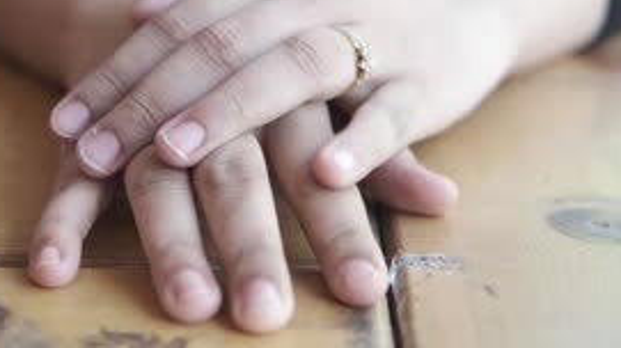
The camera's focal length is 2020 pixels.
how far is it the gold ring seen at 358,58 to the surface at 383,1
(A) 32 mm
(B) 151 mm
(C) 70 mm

(A)

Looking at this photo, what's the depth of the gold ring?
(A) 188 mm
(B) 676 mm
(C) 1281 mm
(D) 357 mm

(B)

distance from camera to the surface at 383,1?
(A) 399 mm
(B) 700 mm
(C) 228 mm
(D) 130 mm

(B)

